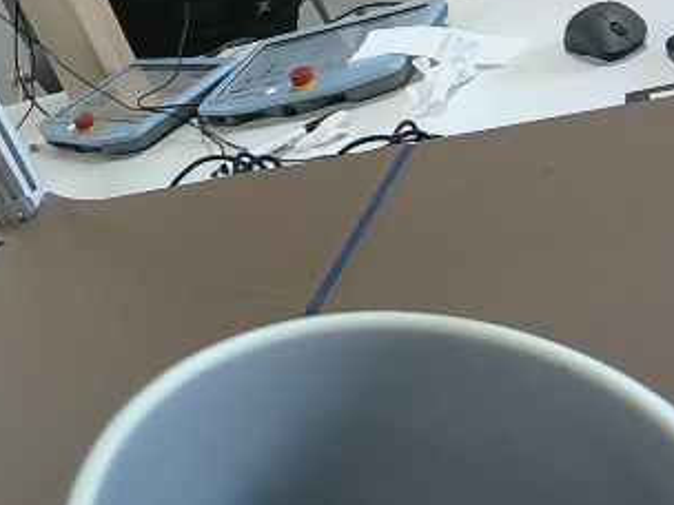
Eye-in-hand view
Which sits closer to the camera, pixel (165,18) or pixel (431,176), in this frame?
pixel (431,176)

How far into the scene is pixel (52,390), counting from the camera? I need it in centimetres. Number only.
66.8

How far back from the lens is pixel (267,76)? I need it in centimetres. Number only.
131.8

